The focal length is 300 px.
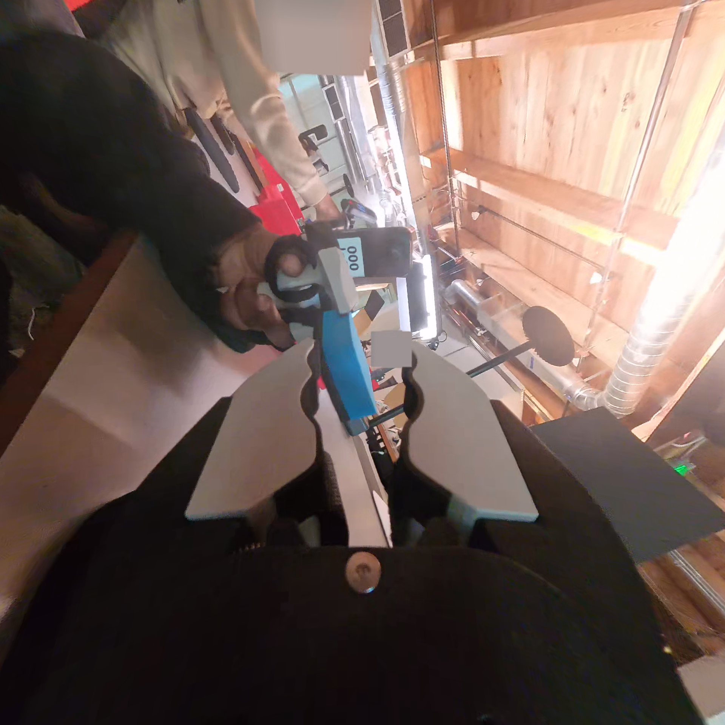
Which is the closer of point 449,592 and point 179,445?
point 449,592

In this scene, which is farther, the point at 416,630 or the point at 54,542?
the point at 54,542

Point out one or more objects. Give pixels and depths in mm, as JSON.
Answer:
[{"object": "red bin", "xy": [274, 204], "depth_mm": 507}, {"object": "eraser", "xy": [347, 364], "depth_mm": 155}]

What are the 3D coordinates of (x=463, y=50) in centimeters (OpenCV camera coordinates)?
(102.4, -315.2, 307.2)

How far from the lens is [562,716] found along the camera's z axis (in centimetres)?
3.7

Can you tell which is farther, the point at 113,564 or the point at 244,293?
the point at 244,293

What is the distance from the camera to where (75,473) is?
112mm

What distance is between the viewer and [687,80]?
1928mm

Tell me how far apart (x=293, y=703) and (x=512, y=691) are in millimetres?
28

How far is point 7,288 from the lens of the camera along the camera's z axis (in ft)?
0.615

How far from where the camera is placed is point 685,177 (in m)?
2.165

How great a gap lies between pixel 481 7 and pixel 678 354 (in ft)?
12.733

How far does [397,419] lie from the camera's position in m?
2.321

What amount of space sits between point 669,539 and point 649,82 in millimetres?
3110

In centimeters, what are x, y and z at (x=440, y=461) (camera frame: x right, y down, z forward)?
(1.9, 2.4, 7.4)

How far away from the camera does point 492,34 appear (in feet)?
9.077

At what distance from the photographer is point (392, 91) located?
154.50 inches

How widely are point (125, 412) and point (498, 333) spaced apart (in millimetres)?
4483
